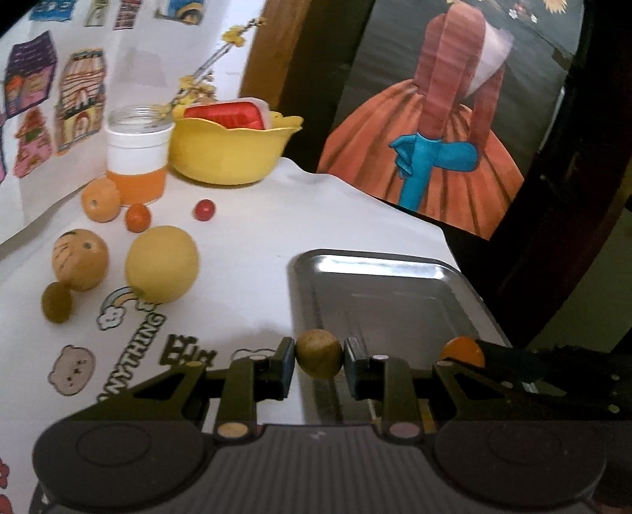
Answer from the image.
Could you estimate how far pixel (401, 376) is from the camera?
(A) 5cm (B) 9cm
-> (B) 9cm
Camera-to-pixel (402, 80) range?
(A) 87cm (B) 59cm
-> (B) 59cm
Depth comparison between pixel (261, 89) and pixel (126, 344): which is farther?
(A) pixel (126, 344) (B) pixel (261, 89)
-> (B) pixel (261, 89)
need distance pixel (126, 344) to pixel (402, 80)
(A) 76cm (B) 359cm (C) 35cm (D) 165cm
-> (A) 76cm
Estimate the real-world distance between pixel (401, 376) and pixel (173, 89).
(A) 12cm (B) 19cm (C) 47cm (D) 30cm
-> (C) 47cm
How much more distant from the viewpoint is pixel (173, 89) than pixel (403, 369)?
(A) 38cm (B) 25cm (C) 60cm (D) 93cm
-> (B) 25cm
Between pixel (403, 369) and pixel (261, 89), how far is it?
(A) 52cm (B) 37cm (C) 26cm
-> (A) 52cm
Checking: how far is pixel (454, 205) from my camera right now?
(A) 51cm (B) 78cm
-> (B) 78cm
